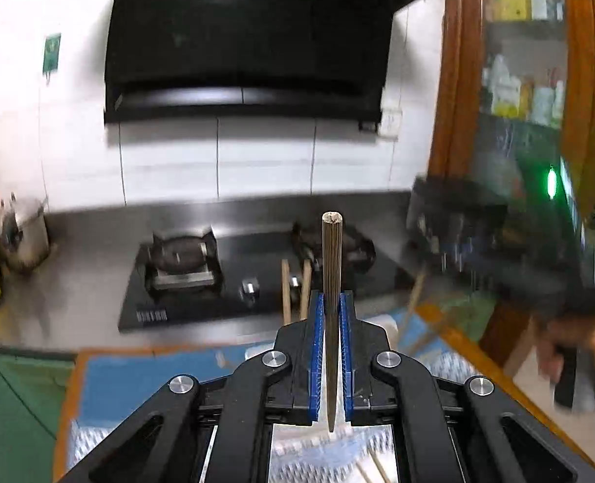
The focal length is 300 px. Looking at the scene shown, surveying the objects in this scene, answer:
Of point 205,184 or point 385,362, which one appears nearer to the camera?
point 385,362

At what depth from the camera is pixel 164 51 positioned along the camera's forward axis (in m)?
0.652

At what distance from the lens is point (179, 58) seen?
676 millimetres

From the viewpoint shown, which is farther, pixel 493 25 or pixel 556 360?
pixel 493 25

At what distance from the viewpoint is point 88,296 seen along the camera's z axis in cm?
62.8

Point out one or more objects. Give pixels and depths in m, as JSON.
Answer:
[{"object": "single wooden chopstick", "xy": [331, 299], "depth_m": 0.120}]

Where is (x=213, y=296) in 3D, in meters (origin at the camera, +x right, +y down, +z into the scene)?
(-0.201, 0.131, 0.688)

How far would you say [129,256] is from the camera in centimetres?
82.2

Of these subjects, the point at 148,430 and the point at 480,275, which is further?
the point at 480,275

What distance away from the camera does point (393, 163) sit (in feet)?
3.662

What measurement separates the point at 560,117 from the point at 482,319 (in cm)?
71.9

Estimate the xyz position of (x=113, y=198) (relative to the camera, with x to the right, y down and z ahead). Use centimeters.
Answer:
(-62.5, -13.3, 86.8)

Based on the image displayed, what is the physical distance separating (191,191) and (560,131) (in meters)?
1.217

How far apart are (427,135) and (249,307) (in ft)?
3.204

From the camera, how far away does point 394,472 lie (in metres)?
0.294

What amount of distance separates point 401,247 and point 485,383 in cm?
94.7

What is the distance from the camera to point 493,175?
0.917 m

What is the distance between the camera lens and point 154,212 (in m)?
0.909
